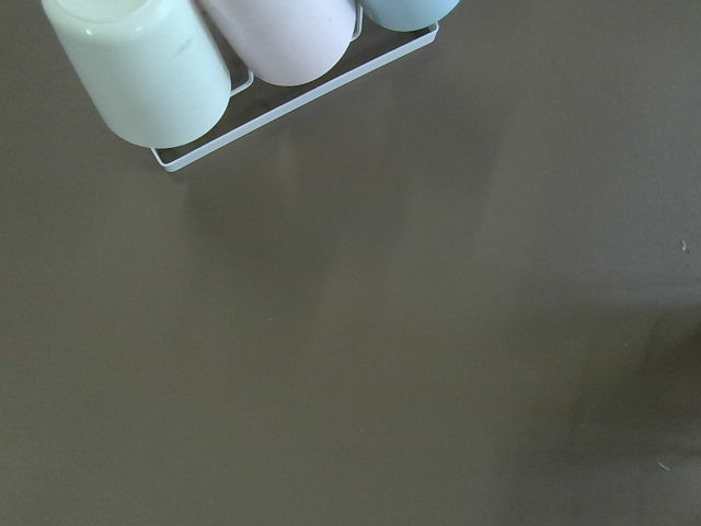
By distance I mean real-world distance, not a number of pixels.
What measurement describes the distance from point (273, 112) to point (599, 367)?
300 millimetres

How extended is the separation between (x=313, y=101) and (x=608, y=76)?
23.3 cm

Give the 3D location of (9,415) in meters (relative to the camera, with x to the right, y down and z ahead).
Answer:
(-0.225, 0.099, 0.334)

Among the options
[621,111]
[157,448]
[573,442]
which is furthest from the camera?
[621,111]

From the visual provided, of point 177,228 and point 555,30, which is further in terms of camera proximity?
point 555,30

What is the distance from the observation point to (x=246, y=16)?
0.23 m

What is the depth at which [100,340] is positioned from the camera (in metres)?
0.34

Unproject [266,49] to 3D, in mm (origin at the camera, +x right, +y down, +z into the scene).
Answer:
(-42, -109, 256)

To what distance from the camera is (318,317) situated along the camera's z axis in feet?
1.18

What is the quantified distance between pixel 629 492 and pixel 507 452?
94mm

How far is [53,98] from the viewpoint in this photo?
362 millimetres

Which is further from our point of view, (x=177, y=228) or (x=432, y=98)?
(x=432, y=98)

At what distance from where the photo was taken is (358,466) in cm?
34.9

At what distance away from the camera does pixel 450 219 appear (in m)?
0.38

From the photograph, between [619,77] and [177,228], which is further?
[619,77]

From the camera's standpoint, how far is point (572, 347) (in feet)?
1.22

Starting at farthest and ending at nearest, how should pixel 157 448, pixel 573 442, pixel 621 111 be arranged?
1. pixel 621 111
2. pixel 573 442
3. pixel 157 448

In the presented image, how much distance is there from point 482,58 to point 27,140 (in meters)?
0.34

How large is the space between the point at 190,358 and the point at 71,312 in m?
0.09

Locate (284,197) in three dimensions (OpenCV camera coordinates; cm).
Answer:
(-4.8, -4.9, 36.7)

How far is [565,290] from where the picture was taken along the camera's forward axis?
1.234 feet

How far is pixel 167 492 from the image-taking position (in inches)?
13.23

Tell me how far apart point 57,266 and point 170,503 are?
0.18 meters
